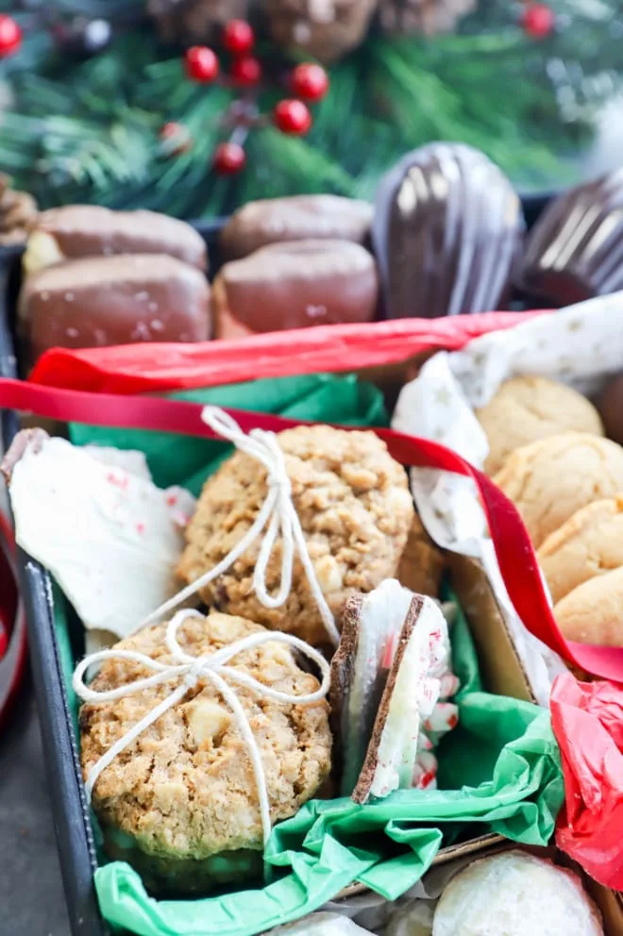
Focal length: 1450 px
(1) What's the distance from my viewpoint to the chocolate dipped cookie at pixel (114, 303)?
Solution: Approx. 447 mm
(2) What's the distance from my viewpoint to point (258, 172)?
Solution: Approx. 567 mm
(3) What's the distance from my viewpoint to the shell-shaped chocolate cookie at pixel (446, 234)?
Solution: Approx. 477 mm
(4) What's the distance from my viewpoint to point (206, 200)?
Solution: Approx. 573 mm
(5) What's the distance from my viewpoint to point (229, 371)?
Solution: Approx. 426 mm
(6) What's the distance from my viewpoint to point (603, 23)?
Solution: Approx. 599 mm
